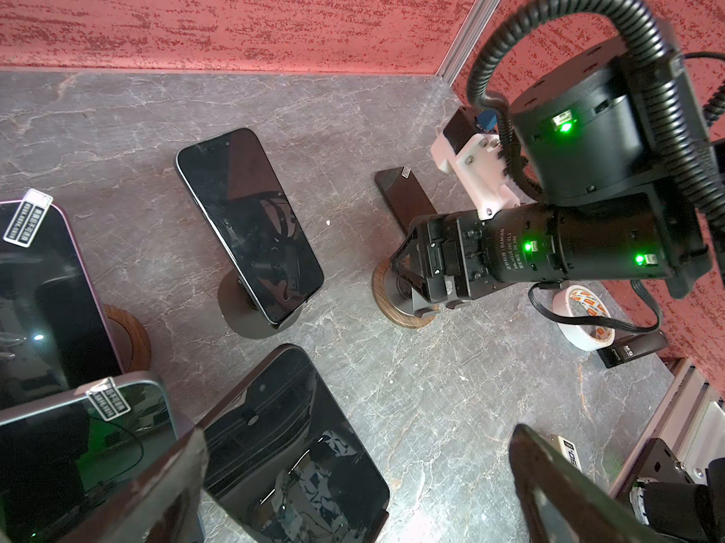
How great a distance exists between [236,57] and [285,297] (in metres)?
0.42

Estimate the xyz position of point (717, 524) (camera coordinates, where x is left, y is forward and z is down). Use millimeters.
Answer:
(-312, 276, 208)

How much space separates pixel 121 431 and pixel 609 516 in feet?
0.61

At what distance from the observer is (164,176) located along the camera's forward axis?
350mm

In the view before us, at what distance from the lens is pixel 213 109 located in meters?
0.42

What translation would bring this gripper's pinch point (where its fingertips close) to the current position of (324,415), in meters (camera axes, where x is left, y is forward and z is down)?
(0.020, 0.085, 0.029)

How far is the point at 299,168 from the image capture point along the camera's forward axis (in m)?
0.43

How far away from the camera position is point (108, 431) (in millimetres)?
142

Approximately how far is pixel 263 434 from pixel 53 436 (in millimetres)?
87

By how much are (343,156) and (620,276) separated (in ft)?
1.25

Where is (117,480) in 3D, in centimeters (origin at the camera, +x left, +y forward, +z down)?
(12.5, 15.4, 9.9)

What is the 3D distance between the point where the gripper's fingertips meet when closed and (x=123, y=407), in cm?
11.9

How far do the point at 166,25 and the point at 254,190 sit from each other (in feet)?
1.12

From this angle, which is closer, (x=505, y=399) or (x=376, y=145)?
(x=505, y=399)

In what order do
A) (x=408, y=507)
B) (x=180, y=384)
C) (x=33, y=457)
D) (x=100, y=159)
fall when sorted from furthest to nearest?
1. (x=100, y=159)
2. (x=408, y=507)
3. (x=180, y=384)
4. (x=33, y=457)

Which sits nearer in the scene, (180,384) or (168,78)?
(180,384)

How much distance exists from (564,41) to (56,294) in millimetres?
783

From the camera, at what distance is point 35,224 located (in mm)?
166

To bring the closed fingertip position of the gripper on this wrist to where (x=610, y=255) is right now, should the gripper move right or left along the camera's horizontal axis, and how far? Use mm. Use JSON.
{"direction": "right", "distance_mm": 146}

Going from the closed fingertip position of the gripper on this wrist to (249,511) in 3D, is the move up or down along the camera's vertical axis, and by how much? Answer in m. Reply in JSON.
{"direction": "down", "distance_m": 0.061}

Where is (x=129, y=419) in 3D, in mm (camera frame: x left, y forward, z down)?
(111, 145, 66)

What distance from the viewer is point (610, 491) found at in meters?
0.37

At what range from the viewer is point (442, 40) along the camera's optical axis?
66.9cm

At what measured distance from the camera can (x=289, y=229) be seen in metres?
0.27

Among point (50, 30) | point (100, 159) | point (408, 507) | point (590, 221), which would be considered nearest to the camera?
point (590, 221)

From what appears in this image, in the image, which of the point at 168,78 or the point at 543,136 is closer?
the point at 543,136

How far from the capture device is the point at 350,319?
1.156 ft
